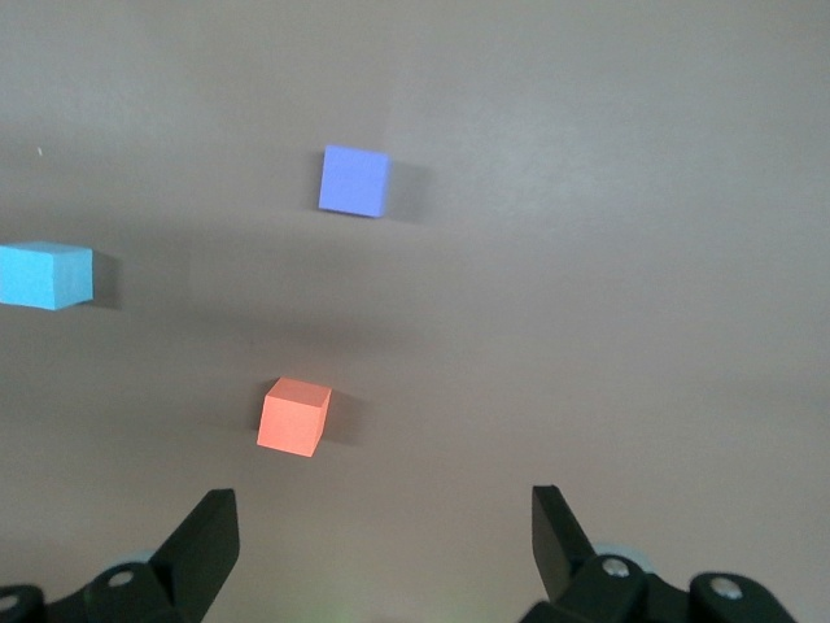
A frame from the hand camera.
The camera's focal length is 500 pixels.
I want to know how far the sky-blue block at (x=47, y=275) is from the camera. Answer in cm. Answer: 51.0 centimeters
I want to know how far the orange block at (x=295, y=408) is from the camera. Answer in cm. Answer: 53.9 centimeters
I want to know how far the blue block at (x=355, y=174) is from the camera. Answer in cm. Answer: 48.2 centimeters
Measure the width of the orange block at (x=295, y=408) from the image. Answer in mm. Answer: 66 millimeters
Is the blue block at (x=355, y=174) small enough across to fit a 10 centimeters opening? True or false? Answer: True
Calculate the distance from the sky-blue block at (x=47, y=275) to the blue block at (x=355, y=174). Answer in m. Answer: 0.335 meters
